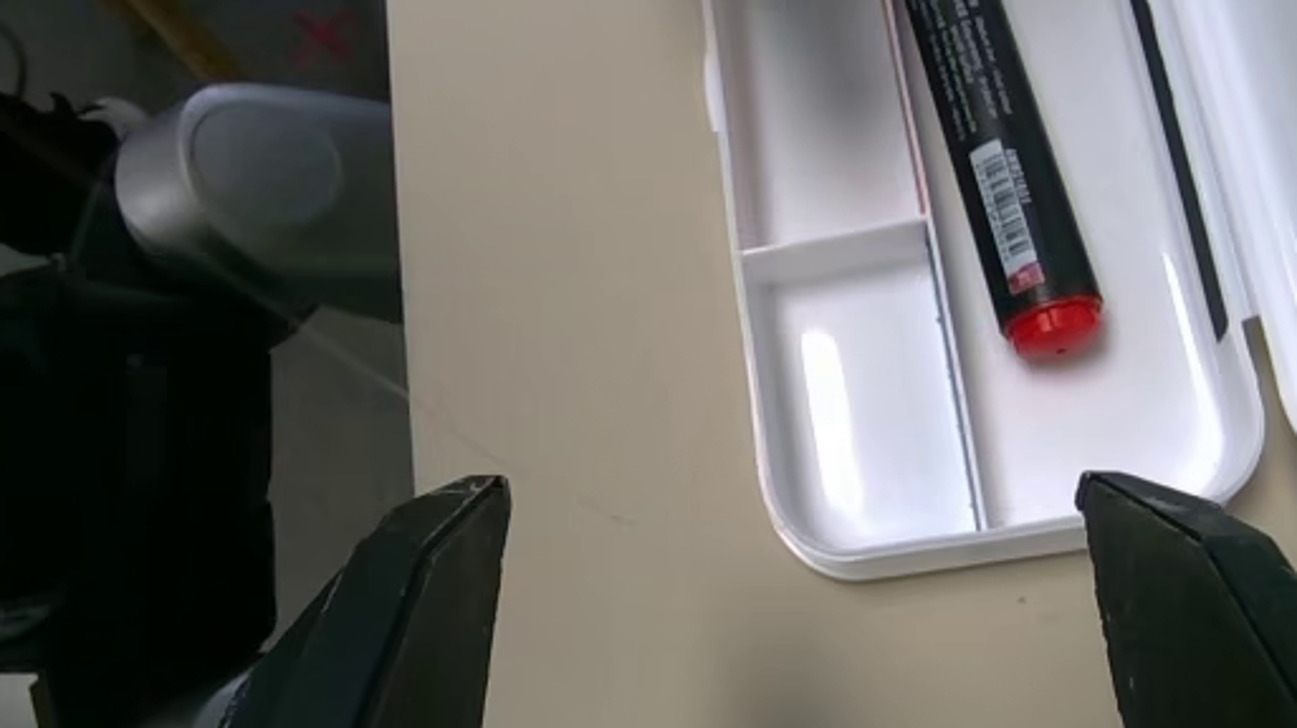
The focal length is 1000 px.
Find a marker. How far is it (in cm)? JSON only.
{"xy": [1027, 238], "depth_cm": 17.9}
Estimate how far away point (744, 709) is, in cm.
18.5
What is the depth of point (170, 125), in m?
0.382
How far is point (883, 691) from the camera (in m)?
0.180
